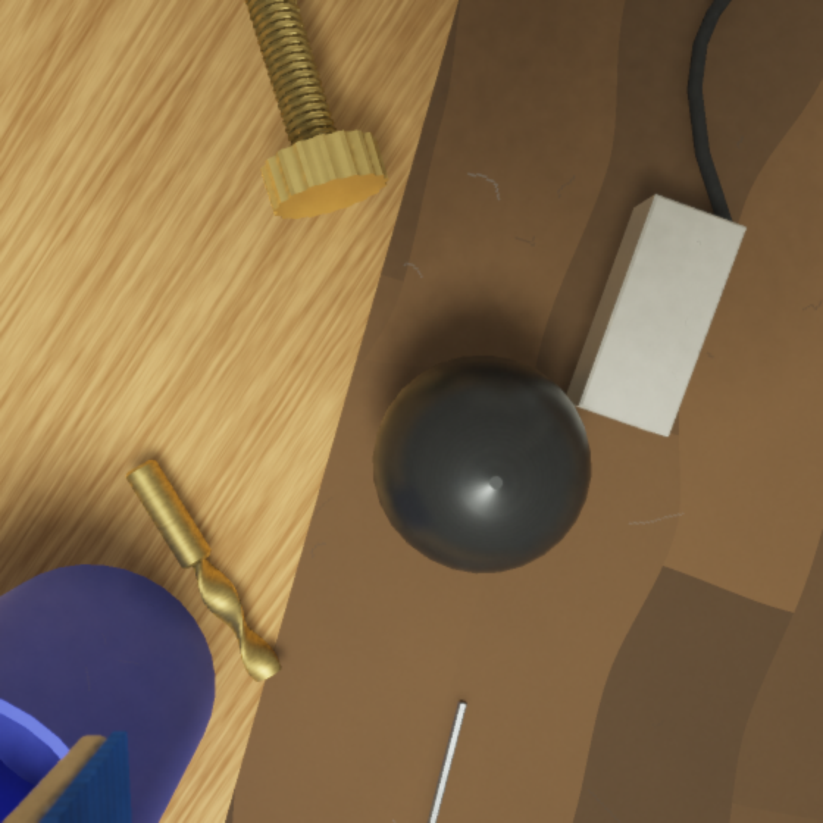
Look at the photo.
Before grasping the bolt, does the gripper need to go left?
Answer: yes
Side offset from my fingertips to the drill bit @ column 196, row 554? Round it.
Answer: 4 inches to the left
Forward distance along the approach axis, fingertips to pixel column 376, row 8? Round it.
Answer: 6 inches
Are the jaws nearer the block or the ball?
Answer: the ball
Exercise: find the lateral displacement from the fingertips to pixel column 203, row 397. Round it.
Answer: 3 inches to the left
